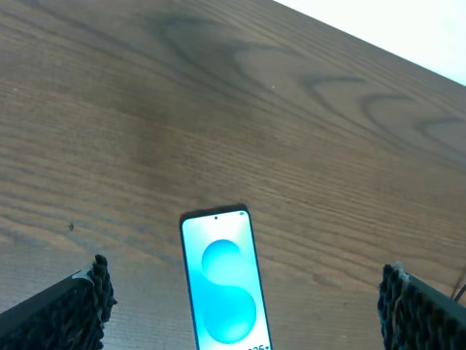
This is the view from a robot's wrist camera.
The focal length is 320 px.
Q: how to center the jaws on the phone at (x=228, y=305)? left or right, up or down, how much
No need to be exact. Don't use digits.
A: left: two centimetres, down: eighteen centimetres
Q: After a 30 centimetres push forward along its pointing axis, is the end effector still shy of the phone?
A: no
